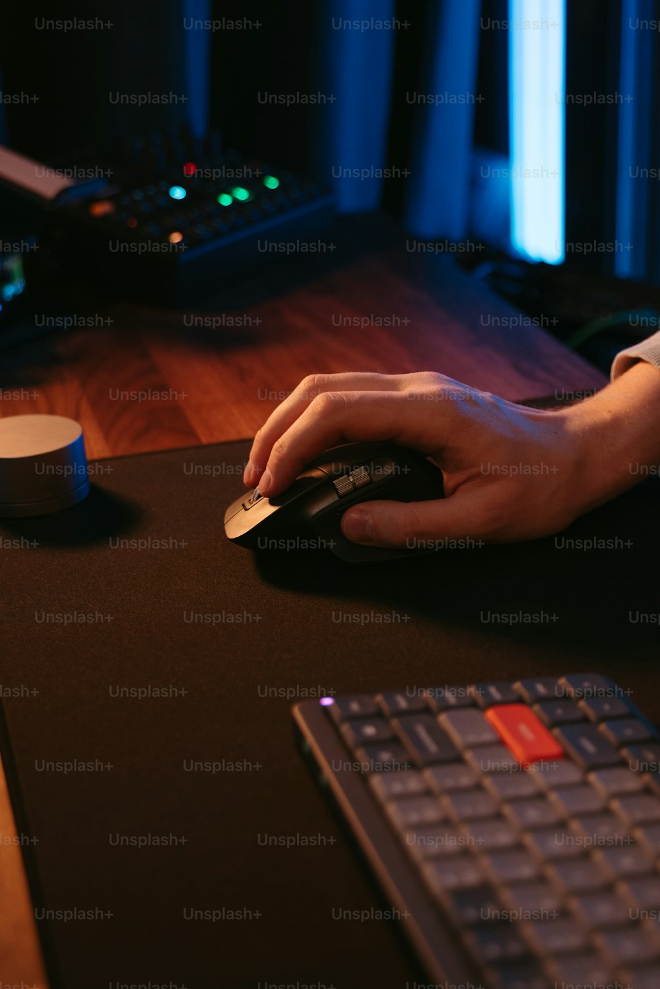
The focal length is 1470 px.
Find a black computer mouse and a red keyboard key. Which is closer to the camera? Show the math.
Black computer mouse: pixel (331, 500), depth ≈ 73.5 cm
Red keyboard key: pixel (523, 733), depth ≈ 59.8 cm
Compare the depths: 59.8 < 73.5
Answer: red keyboard key
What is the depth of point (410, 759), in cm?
58.2
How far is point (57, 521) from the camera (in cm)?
79.2
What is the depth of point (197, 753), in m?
0.61
